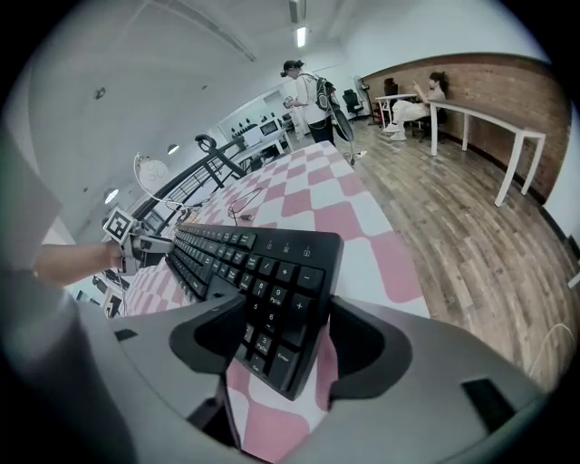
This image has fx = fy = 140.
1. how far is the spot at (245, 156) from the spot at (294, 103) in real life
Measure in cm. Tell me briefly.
A string stretched from the spot at (294, 103) to the spot at (245, 156) would measure 101.4cm.
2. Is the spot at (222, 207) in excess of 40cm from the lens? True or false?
true
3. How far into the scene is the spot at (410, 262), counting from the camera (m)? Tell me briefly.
From the lens, the spot at (410, 262) is about 0.118m away.
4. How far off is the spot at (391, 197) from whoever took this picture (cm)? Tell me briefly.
Along the camera's viewing axis, the spot at (391, 197) is 114.5cm out.
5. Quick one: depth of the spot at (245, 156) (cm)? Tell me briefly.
From where the picture was taken, the spot at (245, 156) is about 187.3cm away.
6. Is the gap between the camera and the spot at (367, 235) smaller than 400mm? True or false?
true
